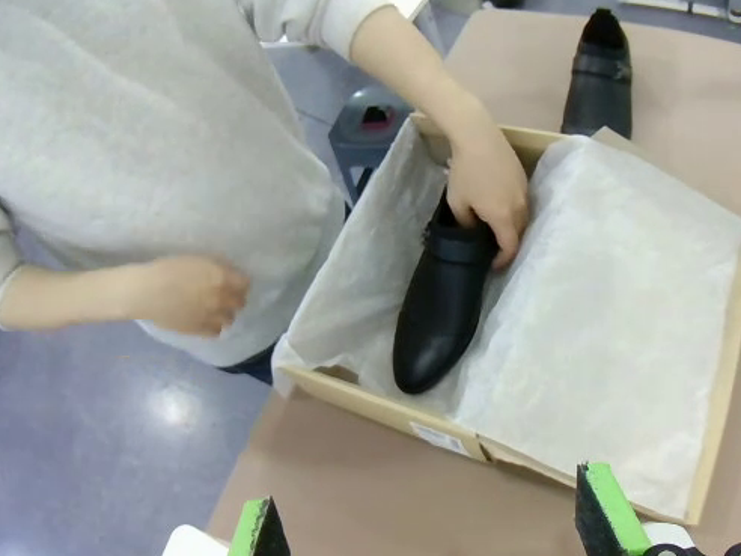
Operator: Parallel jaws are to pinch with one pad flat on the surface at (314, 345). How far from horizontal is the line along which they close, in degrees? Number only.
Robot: 14
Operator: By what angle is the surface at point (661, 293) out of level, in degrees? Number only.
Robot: 31
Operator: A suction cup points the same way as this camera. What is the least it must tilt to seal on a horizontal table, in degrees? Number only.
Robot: 36
